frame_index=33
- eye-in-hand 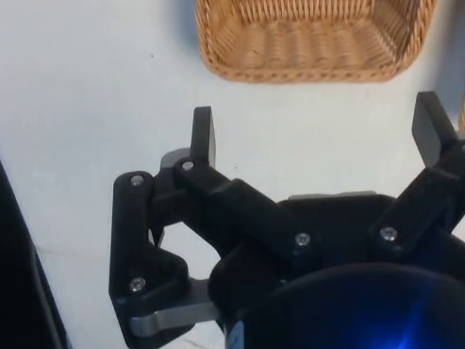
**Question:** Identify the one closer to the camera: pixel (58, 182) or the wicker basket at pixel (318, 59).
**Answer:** The wicker basket at pixel (318, 59).

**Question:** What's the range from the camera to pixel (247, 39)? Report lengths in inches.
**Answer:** 20.9 inches.

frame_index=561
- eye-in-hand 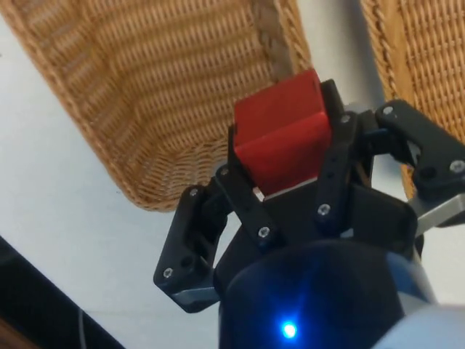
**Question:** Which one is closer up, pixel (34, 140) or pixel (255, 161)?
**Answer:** Pixel (255, 161).

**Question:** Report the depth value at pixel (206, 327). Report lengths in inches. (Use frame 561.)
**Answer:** 27.7 inches.

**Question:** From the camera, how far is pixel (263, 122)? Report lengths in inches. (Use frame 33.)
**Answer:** 24.7 inches.

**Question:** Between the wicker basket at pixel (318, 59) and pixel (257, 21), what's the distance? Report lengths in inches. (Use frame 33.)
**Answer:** 2.6 inches.

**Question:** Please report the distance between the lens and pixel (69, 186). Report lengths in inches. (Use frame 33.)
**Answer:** 26.5 inches.

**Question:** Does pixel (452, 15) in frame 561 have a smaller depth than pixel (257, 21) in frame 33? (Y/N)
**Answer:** Y.

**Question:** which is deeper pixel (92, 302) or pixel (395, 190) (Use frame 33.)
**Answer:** Pixel (92, 302).

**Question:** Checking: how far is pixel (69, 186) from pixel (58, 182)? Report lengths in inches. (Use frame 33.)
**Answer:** 0.6 inches.

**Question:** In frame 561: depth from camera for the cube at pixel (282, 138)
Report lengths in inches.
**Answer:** 7.1 inches.

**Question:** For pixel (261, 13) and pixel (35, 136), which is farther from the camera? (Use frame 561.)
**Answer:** Pixel (35, 136).

